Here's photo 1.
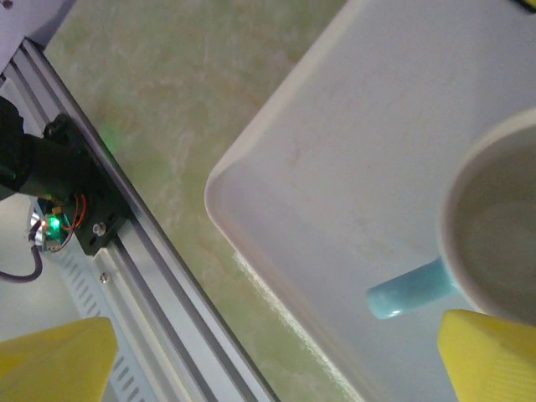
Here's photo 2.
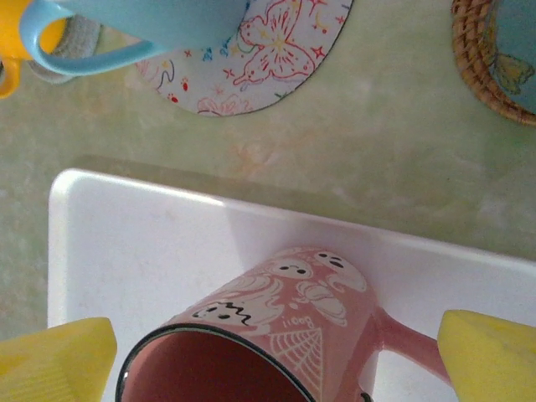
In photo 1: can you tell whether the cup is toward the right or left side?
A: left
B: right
B

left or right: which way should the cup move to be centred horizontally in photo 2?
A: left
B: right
B

